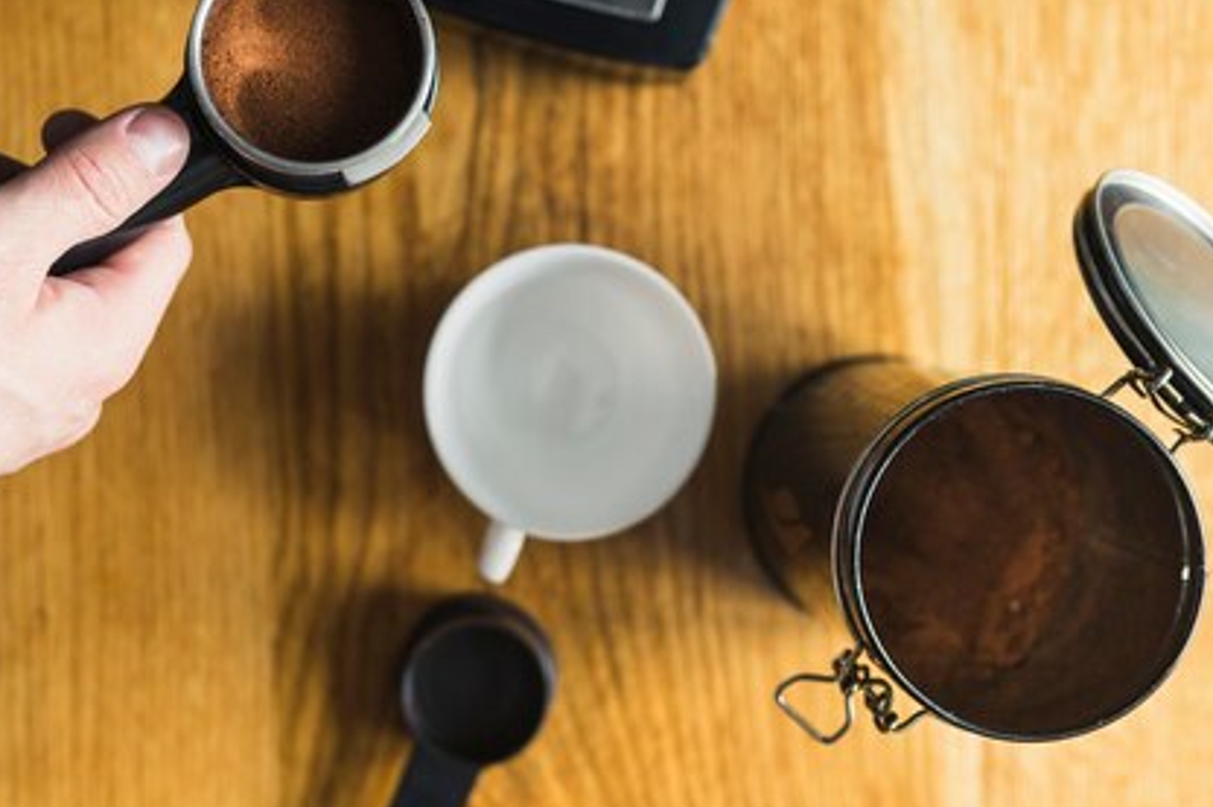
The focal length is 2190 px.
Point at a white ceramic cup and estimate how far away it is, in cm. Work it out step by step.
Location: (567, 397)
Opposite edges: (494, 581), (625, 254)
Size in pixels = √((625 − 494)² + (581 − 254)²) = 352 px
Actual size ≈ 10.9 cm
Distance from the camera = focal length × actual size ÷ size in pixels = 2190 × 10.9 ÷ 352 = 67.8 cm
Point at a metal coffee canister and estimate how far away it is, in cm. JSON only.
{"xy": [1030, 493], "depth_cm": 62.0}
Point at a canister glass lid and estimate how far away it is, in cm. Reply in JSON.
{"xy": [1202, 324], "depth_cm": 61.3}
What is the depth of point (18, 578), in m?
0.685
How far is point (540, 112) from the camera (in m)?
0.697
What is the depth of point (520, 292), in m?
0.681
